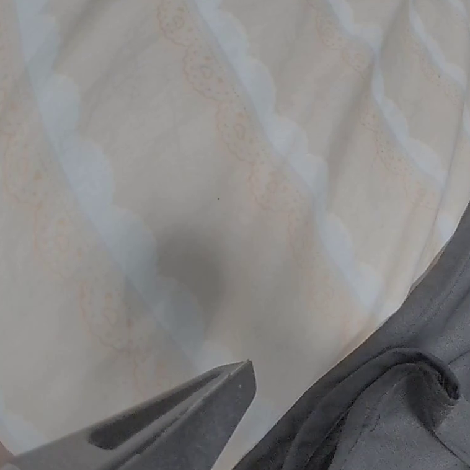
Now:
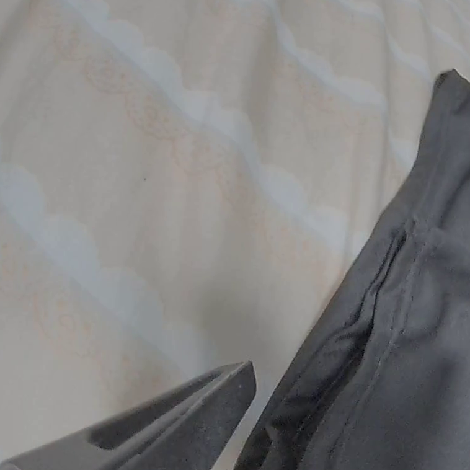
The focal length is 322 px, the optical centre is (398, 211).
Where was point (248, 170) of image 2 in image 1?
[313, 217]
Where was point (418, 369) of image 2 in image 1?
[400, 430]
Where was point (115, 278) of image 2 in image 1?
[168, 289]
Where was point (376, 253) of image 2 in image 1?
[398, 322]
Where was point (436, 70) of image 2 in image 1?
out of view
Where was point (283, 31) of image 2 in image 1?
[377, 78]
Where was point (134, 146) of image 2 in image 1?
[215, 161]
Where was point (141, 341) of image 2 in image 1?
[178, 353]
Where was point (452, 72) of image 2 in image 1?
out of view
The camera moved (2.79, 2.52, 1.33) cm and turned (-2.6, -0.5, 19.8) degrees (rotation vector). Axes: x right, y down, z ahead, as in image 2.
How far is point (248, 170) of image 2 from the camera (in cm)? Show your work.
Match in image 1: (313, 217)
Lens distortion: too large to triangulate
Depth ≈ 12.6 cm
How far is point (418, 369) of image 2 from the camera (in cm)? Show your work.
Match in image 1: (400, 430)
Lens distortion: too large to triangulate
Depth ≈ 12.7 cm
